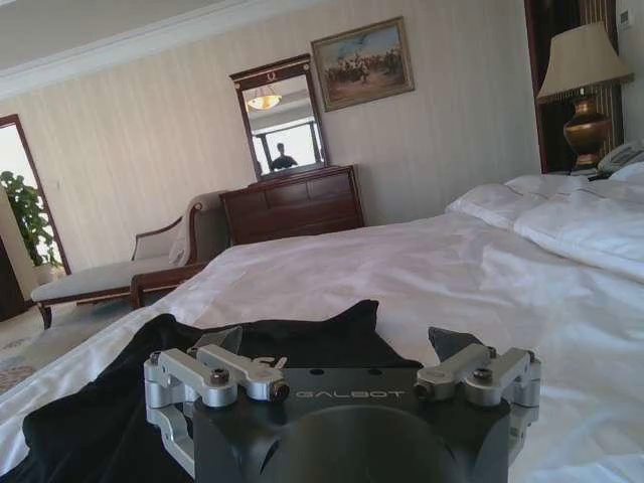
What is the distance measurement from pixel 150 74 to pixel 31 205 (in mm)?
2075

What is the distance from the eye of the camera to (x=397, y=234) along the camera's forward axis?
1417mm

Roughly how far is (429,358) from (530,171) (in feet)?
11.133

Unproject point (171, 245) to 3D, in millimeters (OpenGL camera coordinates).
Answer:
(-1430, -13, -3871)

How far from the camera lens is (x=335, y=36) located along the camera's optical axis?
341.3 centimetres

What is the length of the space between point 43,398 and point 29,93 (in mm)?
4413

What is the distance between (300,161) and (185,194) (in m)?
1.217

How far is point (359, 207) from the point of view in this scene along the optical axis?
3228 millimetres

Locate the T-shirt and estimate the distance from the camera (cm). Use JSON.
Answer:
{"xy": [112, 413], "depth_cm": 56.8}

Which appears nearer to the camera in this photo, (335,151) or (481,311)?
(481,311)

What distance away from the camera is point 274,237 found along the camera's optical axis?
132.97 inches

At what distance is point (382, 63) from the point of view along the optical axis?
340.5cm

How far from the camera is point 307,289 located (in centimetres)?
100.9

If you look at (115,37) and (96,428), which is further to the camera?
(115,37)

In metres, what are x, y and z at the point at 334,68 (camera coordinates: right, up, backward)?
(0.153, 1.543, -3.468)

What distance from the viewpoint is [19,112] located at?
13.119 ft

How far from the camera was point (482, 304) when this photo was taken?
0.727 metres

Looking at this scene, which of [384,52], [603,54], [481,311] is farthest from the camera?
[384,52]
